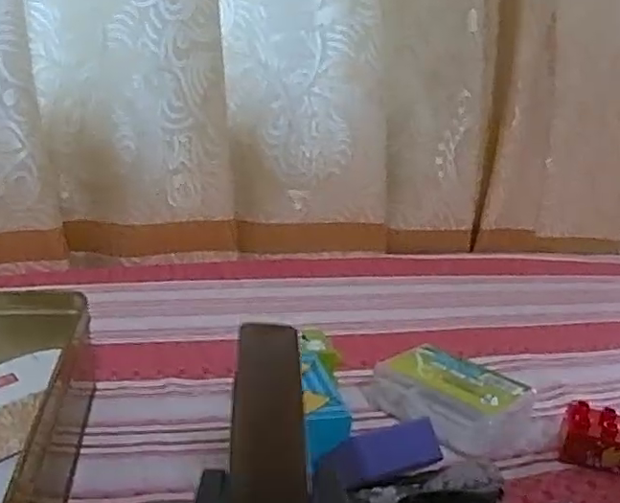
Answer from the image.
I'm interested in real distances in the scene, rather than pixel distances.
How far from the point at (x=180, y=240) is the point at (x=199, y=324)? Tell me briefly.

Roughly 5.9 inches.

Please report the distance between the lens and the point at (x=470, y=103). Tell me briefly.

22.9 inches.

What is the Euclidean distance between the point at (x=436, y=295) and the point at (x=410, y=8)? Tell me briefly.

11.2 inches

Do you think the point at (x=199, y=324) or the point at (x=180, y=240) is closer to the camera? Tell me briefly.

Going with the point at (x=199, y=324).

Depth of the point at (x=499, y=330) from the viewer? Answer in a sentence.

It's 17.0 inches away.

Please report the distance between the lens and the point at (x=436, y=295). Answer in a sentence.

The depth is 19.4 inches.

From the camera's point of view, is the point at (x=4, y=315) more than 9 inches away?

Yes.

